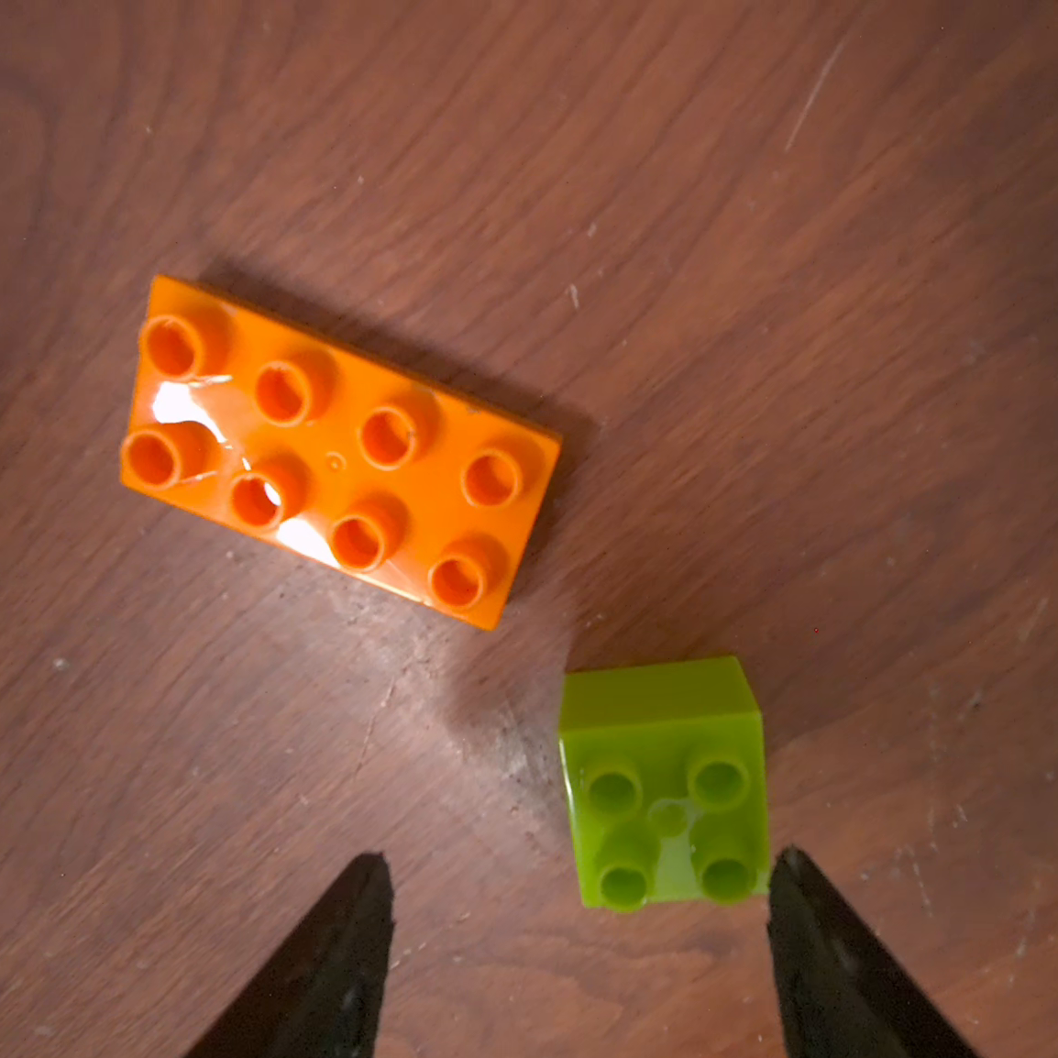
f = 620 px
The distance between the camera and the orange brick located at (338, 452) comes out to 99mm.
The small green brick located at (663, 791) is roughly 32mm across.
